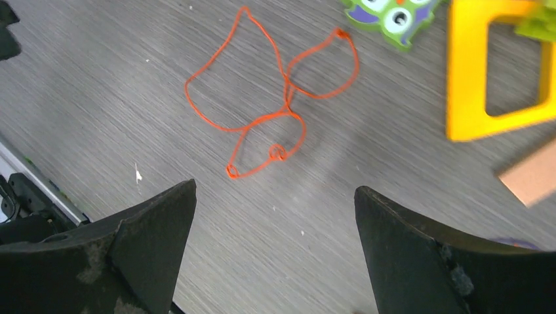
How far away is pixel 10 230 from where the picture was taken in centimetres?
32.7

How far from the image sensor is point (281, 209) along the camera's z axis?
266 millimetres

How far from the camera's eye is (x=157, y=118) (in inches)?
11.91

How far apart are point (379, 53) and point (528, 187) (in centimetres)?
13.9

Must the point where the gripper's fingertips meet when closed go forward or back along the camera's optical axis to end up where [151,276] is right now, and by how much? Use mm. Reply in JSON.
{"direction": "back", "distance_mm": 50}

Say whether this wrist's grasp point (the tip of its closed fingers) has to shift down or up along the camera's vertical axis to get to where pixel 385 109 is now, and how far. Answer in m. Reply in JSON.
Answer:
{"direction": "up", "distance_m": 0.055}

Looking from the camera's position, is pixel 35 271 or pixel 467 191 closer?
pixel 35 271

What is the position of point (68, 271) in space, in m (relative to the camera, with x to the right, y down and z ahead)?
(-0.045, 0.024, 0.060)

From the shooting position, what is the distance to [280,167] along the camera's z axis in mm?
261

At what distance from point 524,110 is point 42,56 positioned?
1.634ft

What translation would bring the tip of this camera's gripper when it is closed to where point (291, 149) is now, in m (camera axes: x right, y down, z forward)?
(0.014, -0.025, 0.106)

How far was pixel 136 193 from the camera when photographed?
1.070 ft

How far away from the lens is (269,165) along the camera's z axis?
264 millimetres

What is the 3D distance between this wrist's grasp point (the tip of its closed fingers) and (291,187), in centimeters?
11.2

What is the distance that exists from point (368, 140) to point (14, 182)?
18.57 inches

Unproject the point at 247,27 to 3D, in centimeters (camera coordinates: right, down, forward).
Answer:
(-2.9, -11.8, 25.6)

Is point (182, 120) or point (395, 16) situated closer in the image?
point (395, 16)

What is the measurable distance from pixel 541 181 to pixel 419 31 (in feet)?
0.43

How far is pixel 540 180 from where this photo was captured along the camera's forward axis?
0.18 m

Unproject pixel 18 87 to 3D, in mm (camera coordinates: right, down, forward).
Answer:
(-351, -94, 377)

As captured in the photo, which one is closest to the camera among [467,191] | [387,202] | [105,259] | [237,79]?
[105,259]

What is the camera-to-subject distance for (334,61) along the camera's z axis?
0.767ft

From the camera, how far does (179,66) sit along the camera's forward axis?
286mm

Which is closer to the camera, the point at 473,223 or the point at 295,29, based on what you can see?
the point at 473,223

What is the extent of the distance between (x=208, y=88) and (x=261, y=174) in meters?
0.10

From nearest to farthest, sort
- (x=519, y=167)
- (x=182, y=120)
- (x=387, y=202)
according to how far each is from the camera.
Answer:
1. (x=387, y=202)
2. (x=519, y=167)
3. (x=182, y=120)

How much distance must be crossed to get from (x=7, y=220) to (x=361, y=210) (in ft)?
1.62
